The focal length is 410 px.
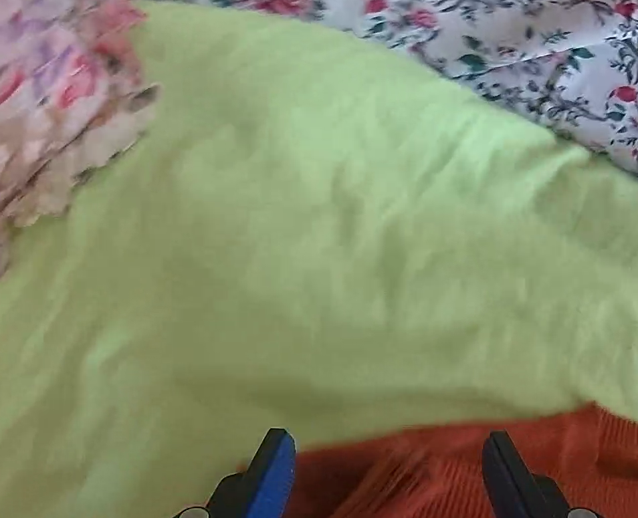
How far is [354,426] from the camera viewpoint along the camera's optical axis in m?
0.172

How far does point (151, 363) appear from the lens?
178 mm

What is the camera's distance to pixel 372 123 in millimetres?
213

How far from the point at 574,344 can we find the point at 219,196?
0.207 meters

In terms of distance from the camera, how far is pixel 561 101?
211 millimetres

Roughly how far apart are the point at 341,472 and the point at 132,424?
0.096 metres

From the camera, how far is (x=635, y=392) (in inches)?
7.12

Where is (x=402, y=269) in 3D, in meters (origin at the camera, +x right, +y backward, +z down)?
(0.041, -0.202, 0.005)

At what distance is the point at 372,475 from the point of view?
0.149 metres

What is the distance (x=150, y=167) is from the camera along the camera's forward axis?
0.221 meters

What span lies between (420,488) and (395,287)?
0.316 feet

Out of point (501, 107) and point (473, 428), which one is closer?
point (473, 428)

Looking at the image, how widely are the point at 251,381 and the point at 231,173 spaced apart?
0.348 ft

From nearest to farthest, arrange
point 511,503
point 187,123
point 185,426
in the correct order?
point 511,503
point 185,426
point 187,123

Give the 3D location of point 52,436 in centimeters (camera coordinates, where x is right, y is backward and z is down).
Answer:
(-13.1, -15.2, 7.4)

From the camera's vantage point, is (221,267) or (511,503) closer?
(511,503)

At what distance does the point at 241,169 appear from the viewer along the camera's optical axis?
21.2cm
